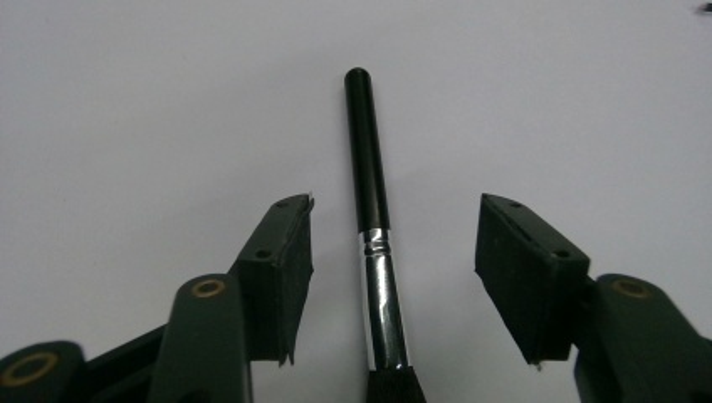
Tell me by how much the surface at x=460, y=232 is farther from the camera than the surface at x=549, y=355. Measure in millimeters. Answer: 68 mm
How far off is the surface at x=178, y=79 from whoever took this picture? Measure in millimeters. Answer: 165 mm
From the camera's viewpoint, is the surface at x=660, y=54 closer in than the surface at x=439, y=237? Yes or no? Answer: no
